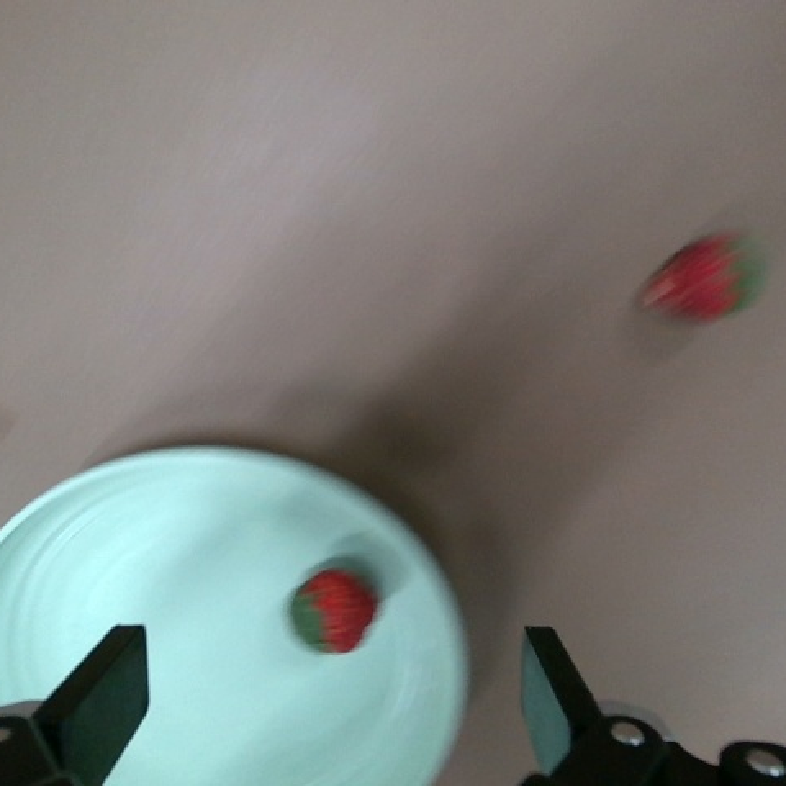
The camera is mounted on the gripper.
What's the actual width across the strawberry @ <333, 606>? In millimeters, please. 29
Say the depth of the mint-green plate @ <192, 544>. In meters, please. 0.257
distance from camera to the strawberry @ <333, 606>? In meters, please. 0.230
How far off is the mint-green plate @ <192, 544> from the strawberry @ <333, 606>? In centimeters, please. 6.7
